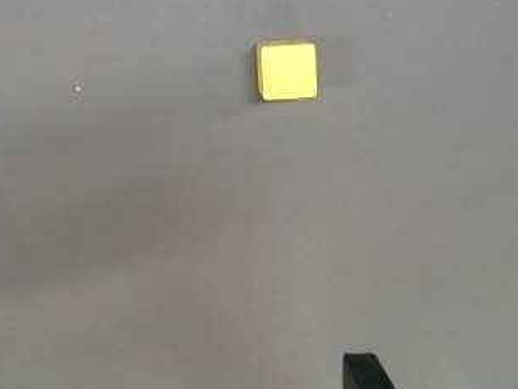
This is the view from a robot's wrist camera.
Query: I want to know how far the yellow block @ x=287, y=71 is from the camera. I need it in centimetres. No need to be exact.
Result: 59 centimeters
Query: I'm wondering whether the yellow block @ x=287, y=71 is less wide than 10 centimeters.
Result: yes
